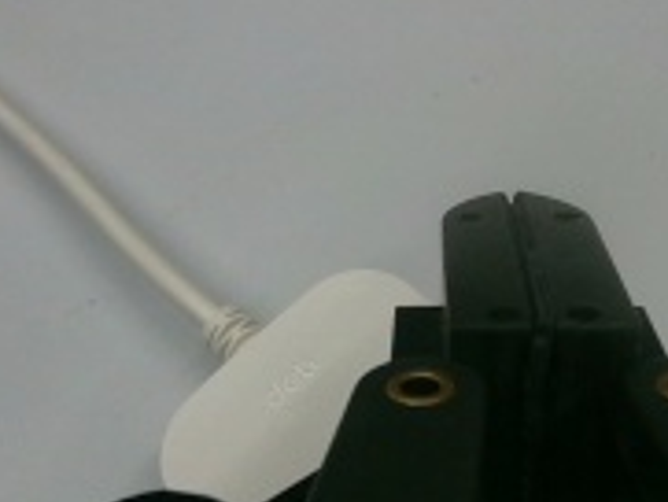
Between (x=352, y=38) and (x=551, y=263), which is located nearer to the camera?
(x=551, y=263)

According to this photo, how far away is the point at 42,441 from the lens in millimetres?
212

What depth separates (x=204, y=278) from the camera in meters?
0.231

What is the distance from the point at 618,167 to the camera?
0.226 m

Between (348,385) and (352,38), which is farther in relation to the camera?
(352,38)

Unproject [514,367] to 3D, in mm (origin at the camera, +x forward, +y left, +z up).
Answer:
(84, -19, -12)

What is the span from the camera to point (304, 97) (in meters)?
0.260

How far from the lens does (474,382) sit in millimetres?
77

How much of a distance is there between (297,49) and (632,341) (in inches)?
8.25

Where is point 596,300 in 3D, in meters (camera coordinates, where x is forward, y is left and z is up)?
(0.087, -0.030, -0.006)

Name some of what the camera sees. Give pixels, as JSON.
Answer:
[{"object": "white cord", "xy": [16, 123]}]

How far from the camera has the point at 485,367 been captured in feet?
0.277

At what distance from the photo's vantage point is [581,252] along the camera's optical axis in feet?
0.322

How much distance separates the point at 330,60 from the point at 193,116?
4.7 cm

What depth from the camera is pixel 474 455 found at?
67 mm

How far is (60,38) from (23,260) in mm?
89

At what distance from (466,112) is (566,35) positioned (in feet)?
0.149

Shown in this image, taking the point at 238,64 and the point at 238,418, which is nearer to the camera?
the point at 238,418
